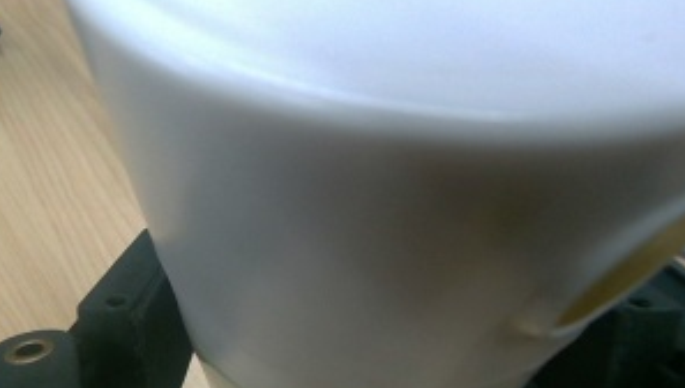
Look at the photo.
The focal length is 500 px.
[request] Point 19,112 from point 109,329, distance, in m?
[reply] 0.347 m.
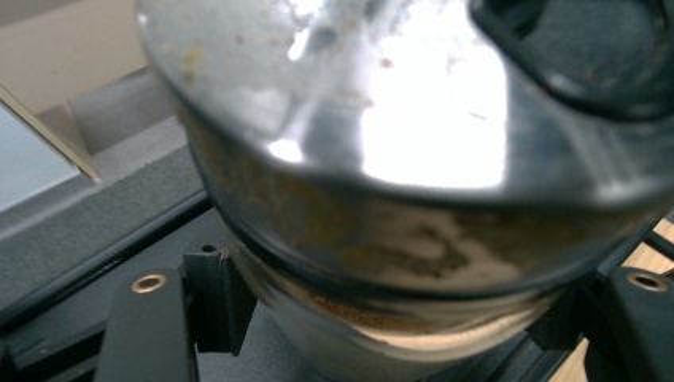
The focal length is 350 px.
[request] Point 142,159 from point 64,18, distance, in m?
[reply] 0.540 m.
